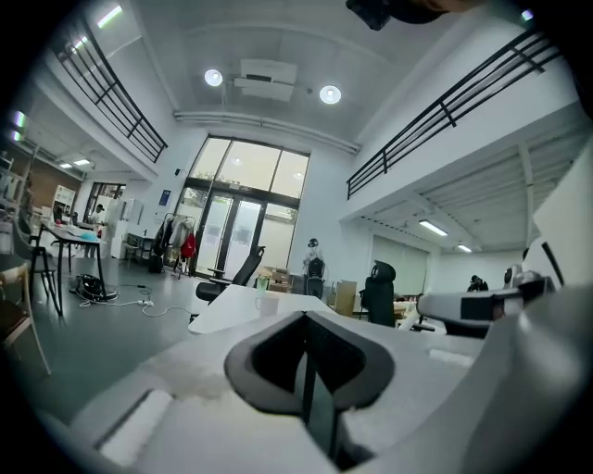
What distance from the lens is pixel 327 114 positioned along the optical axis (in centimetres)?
321.0

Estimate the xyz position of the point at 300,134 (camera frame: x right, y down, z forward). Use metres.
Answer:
(0.027, -3.123, 3.578)

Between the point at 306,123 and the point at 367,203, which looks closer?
the point at 367,203

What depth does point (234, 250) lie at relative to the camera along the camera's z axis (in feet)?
11.371

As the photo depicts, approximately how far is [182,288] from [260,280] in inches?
100.16

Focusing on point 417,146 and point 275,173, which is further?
point 275,173

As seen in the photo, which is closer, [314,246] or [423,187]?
[423,187]

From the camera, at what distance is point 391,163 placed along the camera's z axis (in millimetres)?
2207

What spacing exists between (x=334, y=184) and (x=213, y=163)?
3708 mm

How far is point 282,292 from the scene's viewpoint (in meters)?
2.683

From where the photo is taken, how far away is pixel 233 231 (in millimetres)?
3507

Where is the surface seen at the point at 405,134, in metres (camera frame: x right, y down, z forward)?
(2.028, -2.026, 1.926)

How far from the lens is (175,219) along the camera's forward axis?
2.811 meters

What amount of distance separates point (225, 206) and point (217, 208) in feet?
0.803

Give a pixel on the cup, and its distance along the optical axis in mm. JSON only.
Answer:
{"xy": [267, 303], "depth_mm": 655}

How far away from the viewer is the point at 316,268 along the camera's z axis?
262.0cm

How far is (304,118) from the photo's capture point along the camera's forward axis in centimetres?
344.5

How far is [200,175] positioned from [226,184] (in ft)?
3.250
